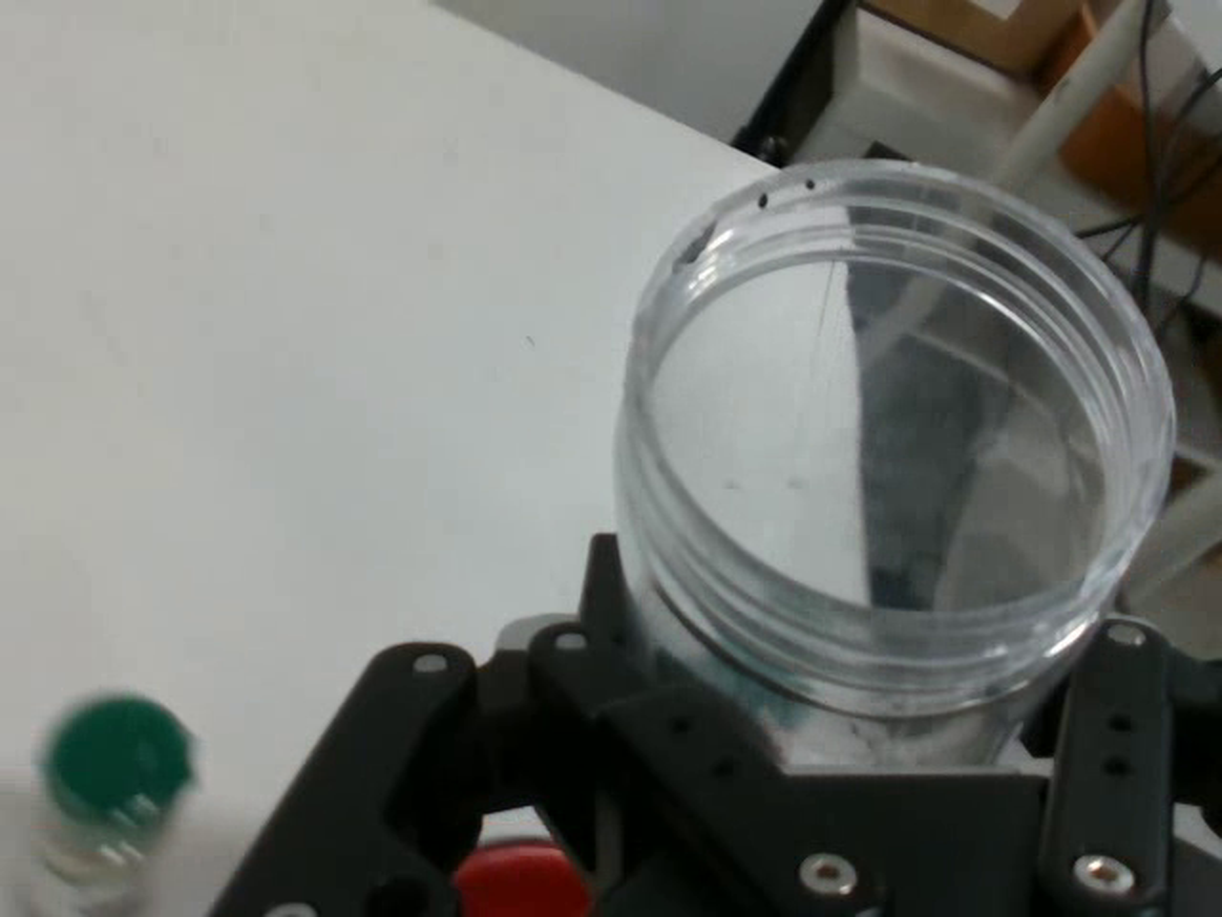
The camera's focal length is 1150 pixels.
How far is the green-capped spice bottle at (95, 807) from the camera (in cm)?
28.8
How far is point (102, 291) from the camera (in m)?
0.504
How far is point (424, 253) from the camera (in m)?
0.606
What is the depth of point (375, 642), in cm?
46.0
